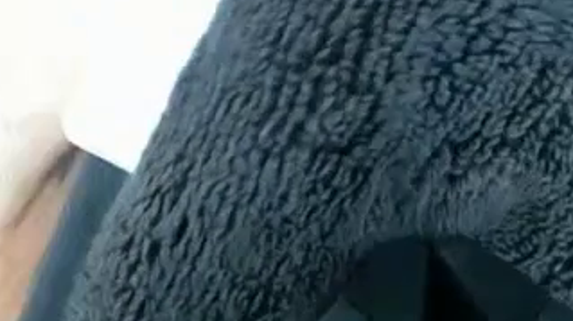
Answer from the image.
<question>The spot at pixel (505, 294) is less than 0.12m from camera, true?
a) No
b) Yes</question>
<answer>b)</answer>
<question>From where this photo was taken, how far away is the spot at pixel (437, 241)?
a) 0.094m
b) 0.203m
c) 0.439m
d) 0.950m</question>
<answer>a)</answer>
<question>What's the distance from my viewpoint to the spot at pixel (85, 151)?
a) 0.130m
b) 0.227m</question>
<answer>a)</answer>
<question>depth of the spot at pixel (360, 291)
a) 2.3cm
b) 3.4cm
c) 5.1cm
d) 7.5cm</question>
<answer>d)</answer>
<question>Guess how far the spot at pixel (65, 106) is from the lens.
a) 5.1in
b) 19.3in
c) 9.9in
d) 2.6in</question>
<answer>a)</answer>
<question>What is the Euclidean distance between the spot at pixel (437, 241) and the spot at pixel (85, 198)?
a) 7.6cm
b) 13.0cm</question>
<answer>a)</answer>
